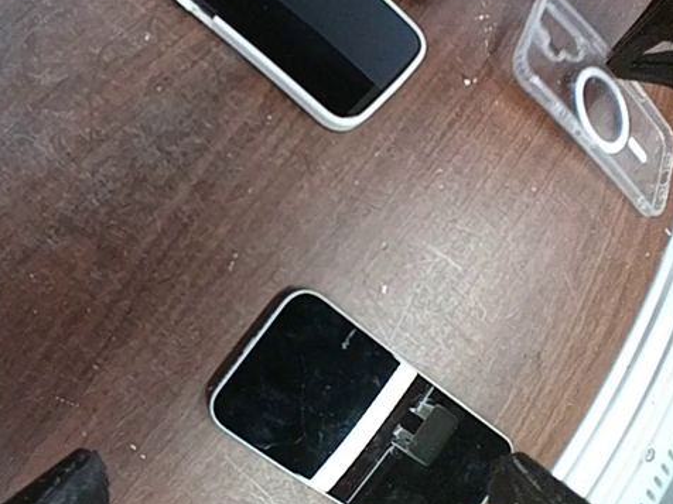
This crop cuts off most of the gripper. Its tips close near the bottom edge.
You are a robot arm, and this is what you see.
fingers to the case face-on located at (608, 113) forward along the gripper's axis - 20.8 centimetres.
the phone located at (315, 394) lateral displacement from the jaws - Right: 0.7 centimetres.
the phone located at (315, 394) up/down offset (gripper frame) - Down: 5.5 centimetres.
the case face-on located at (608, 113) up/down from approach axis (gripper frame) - Up: 5.6 centimetres.
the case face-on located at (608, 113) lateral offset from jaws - Right: 20.1 centimetres.
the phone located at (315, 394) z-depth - 19.7 centimetres.
